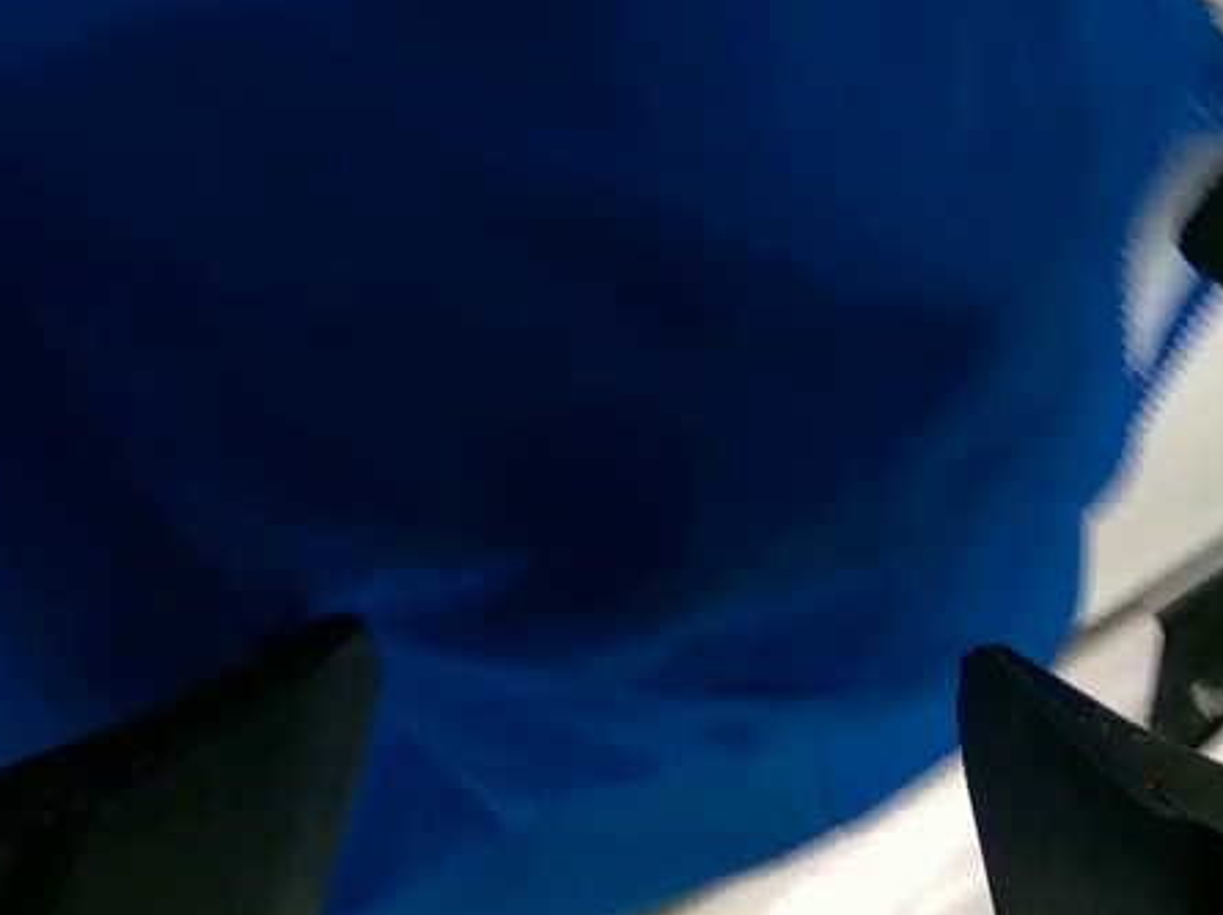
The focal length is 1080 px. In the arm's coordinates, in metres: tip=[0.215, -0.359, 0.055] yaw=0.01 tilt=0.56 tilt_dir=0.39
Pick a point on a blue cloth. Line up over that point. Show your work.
Blue cloth: at (578, 276)
Spot straight below the gripper: (557, 519)
Offset right in the image ≈ 0.003 m
Offset up in the image ≈ 0.045 m
Image right, in the arm's axes = (cos(yaw), sin(yaw)) = (cos(0.01), sin(0.01)) = (1.000, 0.010)
Image up, in the arm's axes = (-sin(yaw), cos(yaw)) = (-0.010, 1.000)
Move = offset right × image right + offset up × image up = 0.003 × (1.000, 0.010) + 0.045 × (-0.010, 1.000) = (0.003, 0.045) m
New position = tip + move = (0.215, -0.359) + (0.003, 0.045) = (0.218, -0.314) m
Length of the move = √(0.003² + 0.045²) = 0.045 m
Lined up before the move (within 0.02 m)? 0.045 ≥ 0.02, so no
